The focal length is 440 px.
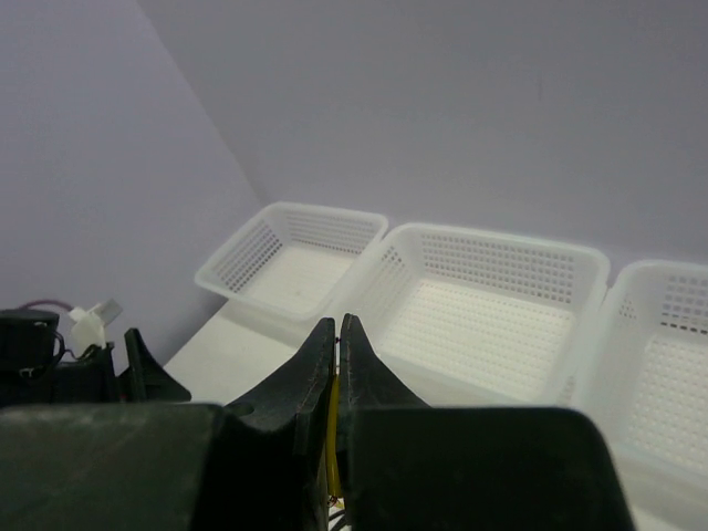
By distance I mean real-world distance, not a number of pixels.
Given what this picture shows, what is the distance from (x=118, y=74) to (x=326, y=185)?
1.336ft

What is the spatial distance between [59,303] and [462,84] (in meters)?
0.735

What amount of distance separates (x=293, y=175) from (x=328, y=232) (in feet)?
0.444

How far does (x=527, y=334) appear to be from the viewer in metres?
0.635

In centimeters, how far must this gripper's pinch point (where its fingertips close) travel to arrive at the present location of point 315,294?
71.5

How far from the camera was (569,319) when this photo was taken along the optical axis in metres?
0.628

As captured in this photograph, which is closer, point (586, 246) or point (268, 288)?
point (586, 246)

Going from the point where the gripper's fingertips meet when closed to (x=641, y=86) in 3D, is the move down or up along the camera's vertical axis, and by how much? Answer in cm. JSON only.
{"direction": "up", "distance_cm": 19.7}

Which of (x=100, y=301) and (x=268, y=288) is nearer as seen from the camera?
(x=100, y=301)

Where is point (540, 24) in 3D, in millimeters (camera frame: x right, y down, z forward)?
(186, -247, 438)

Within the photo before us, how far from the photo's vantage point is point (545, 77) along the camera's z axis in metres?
0.470

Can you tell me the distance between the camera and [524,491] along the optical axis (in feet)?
0.098

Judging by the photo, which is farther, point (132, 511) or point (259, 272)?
point (259, 272)

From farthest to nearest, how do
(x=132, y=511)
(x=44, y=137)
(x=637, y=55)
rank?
(x=44, y=137)
(x=637, y=55)
(x=132, y=511)

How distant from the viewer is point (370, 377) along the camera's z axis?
0.297 ft

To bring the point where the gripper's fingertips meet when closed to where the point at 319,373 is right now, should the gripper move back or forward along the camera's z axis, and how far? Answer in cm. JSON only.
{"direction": "back", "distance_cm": 5.6}

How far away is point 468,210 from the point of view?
2.214 feet

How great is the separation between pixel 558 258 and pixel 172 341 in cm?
75.7

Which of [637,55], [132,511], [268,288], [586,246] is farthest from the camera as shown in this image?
[268,288]

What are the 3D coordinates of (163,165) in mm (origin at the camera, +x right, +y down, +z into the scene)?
(-371, -199, 837)

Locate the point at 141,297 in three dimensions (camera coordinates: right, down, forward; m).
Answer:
(-0.421, 0.056, 0.851)

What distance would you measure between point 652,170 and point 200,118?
30.68 inches

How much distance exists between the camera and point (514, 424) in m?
0.033

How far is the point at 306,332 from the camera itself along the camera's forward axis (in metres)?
0.797

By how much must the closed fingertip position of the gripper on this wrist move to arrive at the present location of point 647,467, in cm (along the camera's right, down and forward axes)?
(26.2, 15.6, 23.2)

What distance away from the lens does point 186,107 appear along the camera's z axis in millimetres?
850
